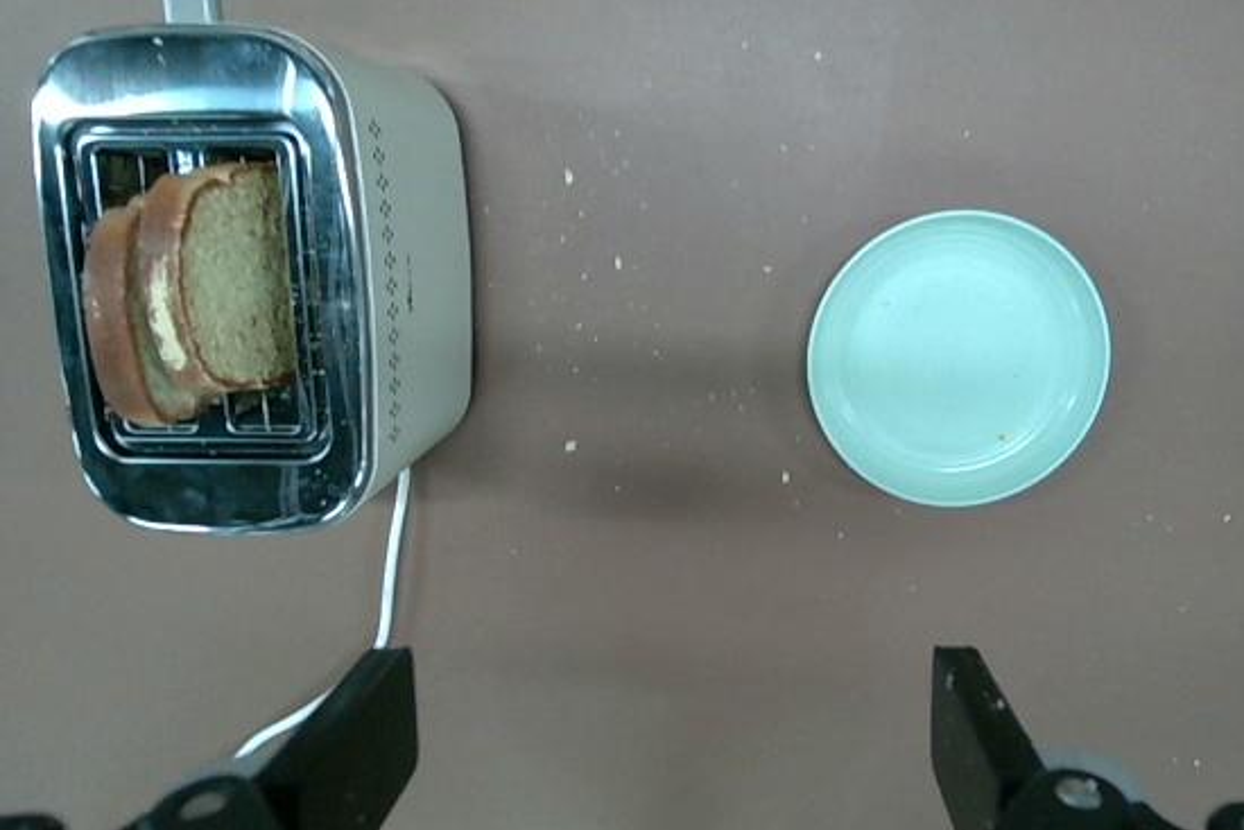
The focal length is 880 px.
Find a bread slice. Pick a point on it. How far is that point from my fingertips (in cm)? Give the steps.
Where the fingertips would meet: pixel (676, 664), depth ≈ 16.4 cm
Bread slice: pixel (213, 234), depth ≈ 39.0 cm
Forward = object depth - fingertip depth = 39.0 - 16.4 = 22.6 cm
Right of the fingertips ≈ -22.1 cm
Down from the fingertips ≈ -10.7 cm
Total distance = √(forward² + right² + down²) = √(22.6² + (-22.1)² + (-10.7)²) = 33.4 cm
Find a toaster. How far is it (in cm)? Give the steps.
Location: (139, 102)
Opposite edges: (236, 25), (280, 530)
Span in pixels = √((280 - 236)² + (530 - 25)²) = 507 px
Real span ≈ 24.4 cm
Depth = focal length × real span / span in pixels = 880 × 24.4 / 507 = 42.4 cm
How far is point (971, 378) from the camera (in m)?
0.595
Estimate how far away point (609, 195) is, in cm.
58.6
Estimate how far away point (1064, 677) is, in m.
0.637
